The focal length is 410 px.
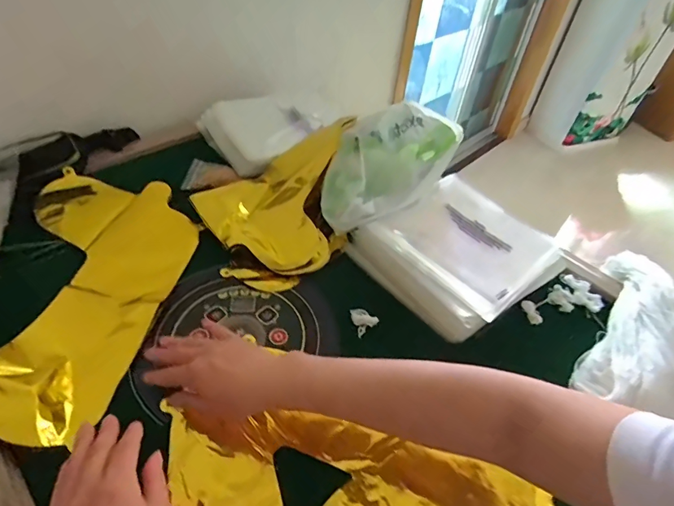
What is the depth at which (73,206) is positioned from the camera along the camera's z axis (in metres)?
0.638

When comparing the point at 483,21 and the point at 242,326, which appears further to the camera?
the point at 483,21

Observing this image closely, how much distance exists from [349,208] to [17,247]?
17.71 inches

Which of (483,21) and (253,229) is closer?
(253,229)

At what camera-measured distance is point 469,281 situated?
54.7cm

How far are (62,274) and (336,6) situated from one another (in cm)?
124.4

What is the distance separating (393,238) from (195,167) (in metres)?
0.363

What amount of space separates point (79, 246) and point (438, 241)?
1.652ft

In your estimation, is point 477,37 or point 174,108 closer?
point 174,108

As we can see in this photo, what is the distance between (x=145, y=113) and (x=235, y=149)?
8.30 inches

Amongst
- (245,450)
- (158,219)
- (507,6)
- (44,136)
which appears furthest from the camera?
(507,6)

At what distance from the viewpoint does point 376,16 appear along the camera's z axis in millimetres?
1307

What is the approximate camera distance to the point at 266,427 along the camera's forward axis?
41.5 cm

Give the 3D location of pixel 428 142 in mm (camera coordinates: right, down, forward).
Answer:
(151, -183, 680)

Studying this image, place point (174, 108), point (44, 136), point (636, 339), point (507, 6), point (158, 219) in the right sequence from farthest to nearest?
1. point (507, 6)
2. point (174, 108)
3. point (44, 136)
4. point (158, 219)
5. point (636, 339)

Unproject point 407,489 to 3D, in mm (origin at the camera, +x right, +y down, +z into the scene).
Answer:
(68, 226, 392)

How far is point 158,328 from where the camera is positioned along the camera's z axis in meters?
0.478

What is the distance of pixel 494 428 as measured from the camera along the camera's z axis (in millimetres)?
322

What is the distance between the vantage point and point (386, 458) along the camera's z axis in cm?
40.6

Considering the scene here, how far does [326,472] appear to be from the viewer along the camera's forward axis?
0.396m

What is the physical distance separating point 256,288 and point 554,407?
14.38 inches

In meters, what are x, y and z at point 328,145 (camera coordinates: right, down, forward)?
(-0.012, -0.157, 0.603)

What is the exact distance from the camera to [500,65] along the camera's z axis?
2454 millimetres
